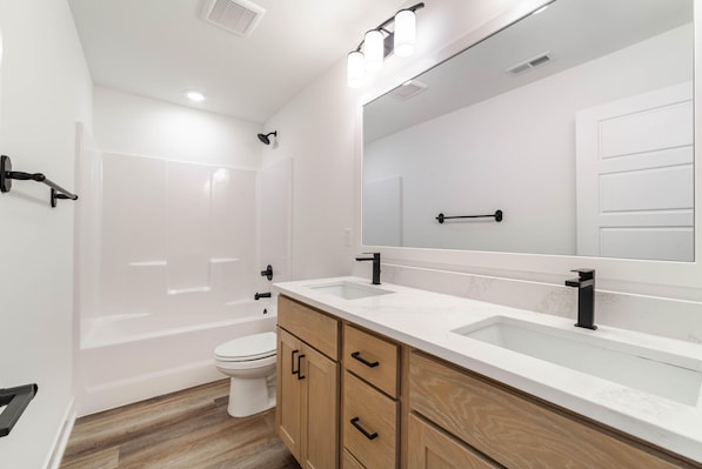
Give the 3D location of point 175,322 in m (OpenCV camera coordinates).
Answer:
(-1.65, 0.83, 2.75)

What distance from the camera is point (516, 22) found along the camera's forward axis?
1145mm

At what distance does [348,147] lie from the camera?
1.96m

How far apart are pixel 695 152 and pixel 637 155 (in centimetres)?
12

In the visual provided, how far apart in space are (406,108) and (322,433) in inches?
64.2

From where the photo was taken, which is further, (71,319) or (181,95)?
(181,95)

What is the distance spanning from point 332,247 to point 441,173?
94 centimetres

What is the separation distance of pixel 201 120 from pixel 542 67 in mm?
2924

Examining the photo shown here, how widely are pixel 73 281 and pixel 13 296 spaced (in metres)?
0.99

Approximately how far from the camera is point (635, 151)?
90 centimetres

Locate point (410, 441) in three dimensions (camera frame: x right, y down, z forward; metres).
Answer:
(0.16, 0.57, 0.81)

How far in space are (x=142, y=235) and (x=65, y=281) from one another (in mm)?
1075

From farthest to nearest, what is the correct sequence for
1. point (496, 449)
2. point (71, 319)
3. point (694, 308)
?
point (71, 319) > point (694, 308) > point (496, 449)

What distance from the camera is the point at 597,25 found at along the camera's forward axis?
0.97 meters

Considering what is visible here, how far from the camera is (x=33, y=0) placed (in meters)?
1.11

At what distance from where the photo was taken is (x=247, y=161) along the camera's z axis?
3.21 m

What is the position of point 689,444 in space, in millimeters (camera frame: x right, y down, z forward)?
(459, 285, 405)

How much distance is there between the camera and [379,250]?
1.74m

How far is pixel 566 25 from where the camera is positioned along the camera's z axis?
1.04 metres

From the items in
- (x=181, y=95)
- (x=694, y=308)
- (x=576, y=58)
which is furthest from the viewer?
(x=181, y=95)

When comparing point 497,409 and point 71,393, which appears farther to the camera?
point 71,393

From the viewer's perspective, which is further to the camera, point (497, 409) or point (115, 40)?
point (115, 40)

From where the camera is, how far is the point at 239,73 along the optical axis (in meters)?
2.24
